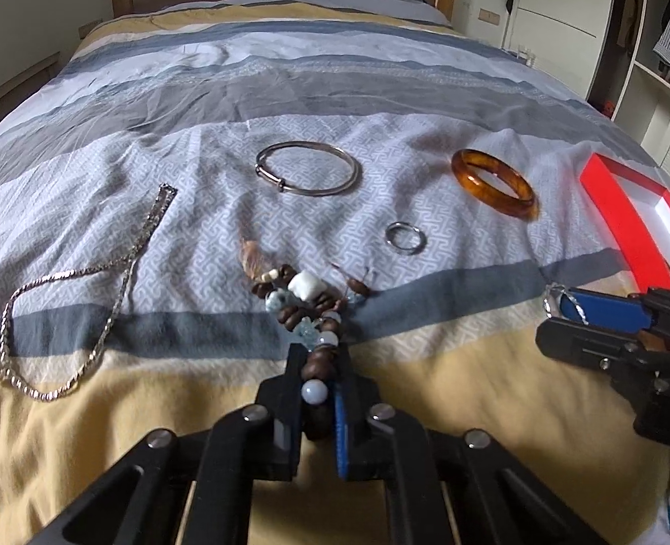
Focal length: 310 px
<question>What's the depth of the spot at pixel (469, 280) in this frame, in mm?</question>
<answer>Close to 146 millimeters.</answer>
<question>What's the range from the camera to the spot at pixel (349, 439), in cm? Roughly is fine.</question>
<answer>Looks like 7 centimeters.</answer>
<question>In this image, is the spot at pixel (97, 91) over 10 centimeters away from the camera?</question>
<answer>Yes</answer>
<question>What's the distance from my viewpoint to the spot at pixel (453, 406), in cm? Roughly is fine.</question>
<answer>It's roughly 11 centimeters from the lens.</answer>
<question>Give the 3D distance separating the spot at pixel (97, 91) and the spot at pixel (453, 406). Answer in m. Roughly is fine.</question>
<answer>They're about 0.61 meters apart.</answer>
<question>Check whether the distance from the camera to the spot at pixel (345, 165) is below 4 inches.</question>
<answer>No</answer>
